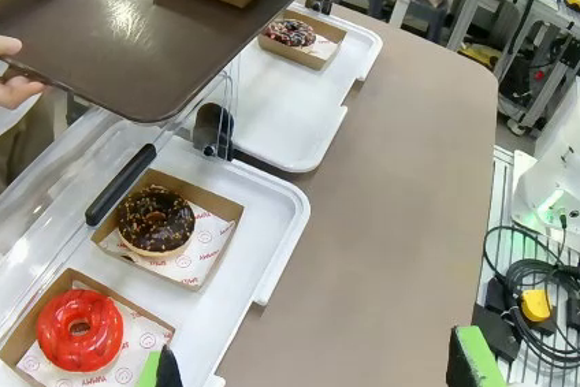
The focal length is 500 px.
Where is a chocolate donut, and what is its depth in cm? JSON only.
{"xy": [156, 220], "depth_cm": 57.1}
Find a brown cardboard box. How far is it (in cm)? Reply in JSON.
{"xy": [333, 33], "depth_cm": 93.9}
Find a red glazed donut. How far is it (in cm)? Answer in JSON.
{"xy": [81, 327], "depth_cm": 48.5}
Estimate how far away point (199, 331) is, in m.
0.53
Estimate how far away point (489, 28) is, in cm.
274.5
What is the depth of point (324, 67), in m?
0.87
